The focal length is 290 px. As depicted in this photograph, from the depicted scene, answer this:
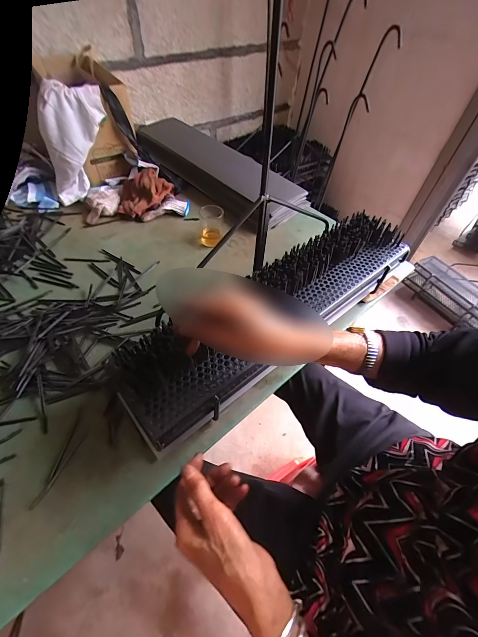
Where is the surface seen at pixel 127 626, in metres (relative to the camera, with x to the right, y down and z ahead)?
(-0.278, 0.767, 0.719)

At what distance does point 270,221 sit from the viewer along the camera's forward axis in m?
0.752

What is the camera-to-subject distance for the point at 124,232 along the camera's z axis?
74.2cm

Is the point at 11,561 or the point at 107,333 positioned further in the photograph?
the point at 107,333

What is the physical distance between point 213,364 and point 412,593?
31.0 cm

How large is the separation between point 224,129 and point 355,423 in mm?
1463

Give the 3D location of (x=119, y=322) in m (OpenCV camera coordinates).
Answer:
(-0.233, 0.008, 0.562)

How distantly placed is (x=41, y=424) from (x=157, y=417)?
208mm

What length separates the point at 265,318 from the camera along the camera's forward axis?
0.337 meters

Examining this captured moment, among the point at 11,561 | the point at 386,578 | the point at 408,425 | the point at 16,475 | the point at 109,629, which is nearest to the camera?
the point at 386,578

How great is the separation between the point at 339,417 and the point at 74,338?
1.657 ft

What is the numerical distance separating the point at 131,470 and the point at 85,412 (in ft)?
0.384

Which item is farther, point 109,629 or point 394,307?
point 394,307

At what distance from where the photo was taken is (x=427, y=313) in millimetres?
1422

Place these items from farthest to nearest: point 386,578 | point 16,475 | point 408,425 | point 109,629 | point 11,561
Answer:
point 109,629 → point 408,425 → point 16,475 → point 11,561 → point 386,578

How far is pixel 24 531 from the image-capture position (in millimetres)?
358

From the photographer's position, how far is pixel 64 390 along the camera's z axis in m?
0.467

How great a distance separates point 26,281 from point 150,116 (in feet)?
2.853

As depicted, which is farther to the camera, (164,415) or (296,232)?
(296,232)

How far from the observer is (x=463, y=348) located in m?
0.315

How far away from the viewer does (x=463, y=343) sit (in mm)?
323

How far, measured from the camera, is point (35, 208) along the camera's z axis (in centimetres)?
77.1

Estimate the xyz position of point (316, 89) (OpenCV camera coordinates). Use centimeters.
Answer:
(33.1, -98.4, 123.7)
